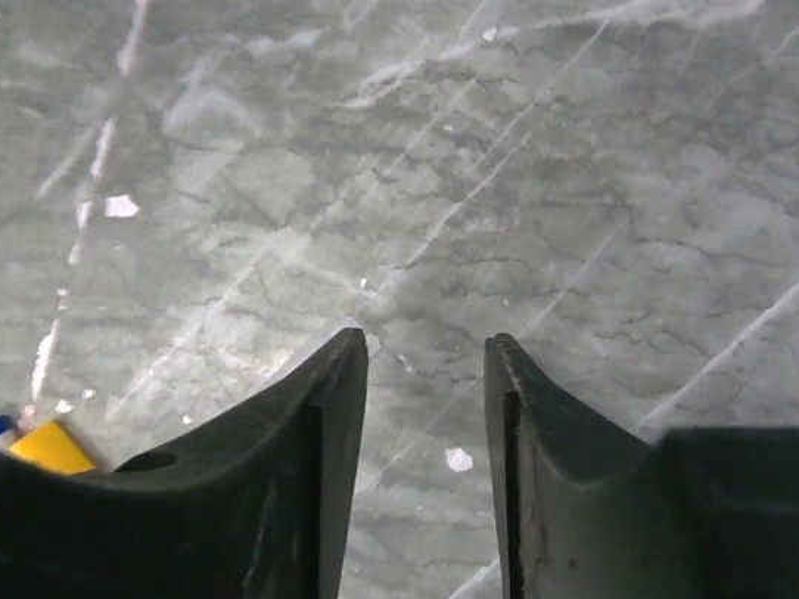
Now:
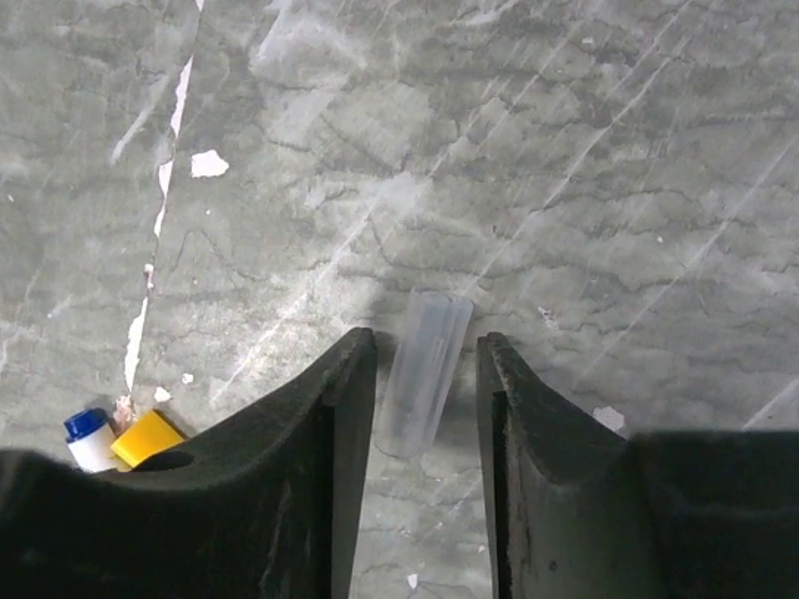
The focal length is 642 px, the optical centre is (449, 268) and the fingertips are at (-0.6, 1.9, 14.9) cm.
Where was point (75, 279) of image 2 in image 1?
out of view
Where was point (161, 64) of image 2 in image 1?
[87, 118]
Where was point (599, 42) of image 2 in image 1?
[457, 129]
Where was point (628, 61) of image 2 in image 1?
[481, 147]
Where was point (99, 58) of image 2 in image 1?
[35, 109]
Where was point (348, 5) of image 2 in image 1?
[249, 83]
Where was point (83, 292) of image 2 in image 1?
[2, 309]
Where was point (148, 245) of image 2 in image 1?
[62, 272]
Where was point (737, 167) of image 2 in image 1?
[573, 244]
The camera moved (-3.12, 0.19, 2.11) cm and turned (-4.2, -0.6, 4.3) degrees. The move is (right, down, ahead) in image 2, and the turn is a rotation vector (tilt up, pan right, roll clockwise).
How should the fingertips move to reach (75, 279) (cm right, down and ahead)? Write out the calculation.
In image 1: out of view, so can't triangulate
Estimated depth ≈ 15.5 cm
Right of the camera = (x − centre x) × depth ÷ focal length = (75 − 449) × 15.5 ÷ 642 = -9.0 cm
Down from the camera = (y − centre y) × depth ÷ focal length = (279 − 268) × 15.5 ÷ 642 = 0.3 cm
From the fingertips = (right, down, depth) − fingertips = (-9.0, 0.3, 15.5) − (-0.6, 1.9, 14.9) = (-8.4, -1.6, 0.6) cm
Is that point where the fingertips would close? no
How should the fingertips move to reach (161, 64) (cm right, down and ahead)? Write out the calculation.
In image 1: (87, 118)
Lens distortion: small
With the camera's turn undone = (87, 118) rotated by (4.2, 0.6, -4.3) degrees = (77, 96)
Disparity in x = 77 − 161 = -84 px
Pixels from centre = 77 − 449 = -372 px
Depth = (focal length × move right − pixels from centre × move ahead) ÷ disparity = (642 × (-3.12) − (-372) × 2.11) ÷ (-84) = (-2003.04 − (-784.92)) ÷ (-84) = -1218.12 ÷ (-84) = 14.5 cm
Right of the camera = (x − centre x) × depth ÷ focal length = (161 − 449) × 14.5 ÷ 642 = -6.5 cm
Down from the camera = (y − centre y) × depth ÷ focal length = (64 − 268) × 14.5 ÷ 642 = -4.6 cm
From the fingertips = (right, down, depth) − fingertips = (-6.5, -4.6, 14.5) − (-0.6, 1.9, 14.9) = (-5.9, -6.5, -0.4) cm
Is that point where the fingertips would close? no
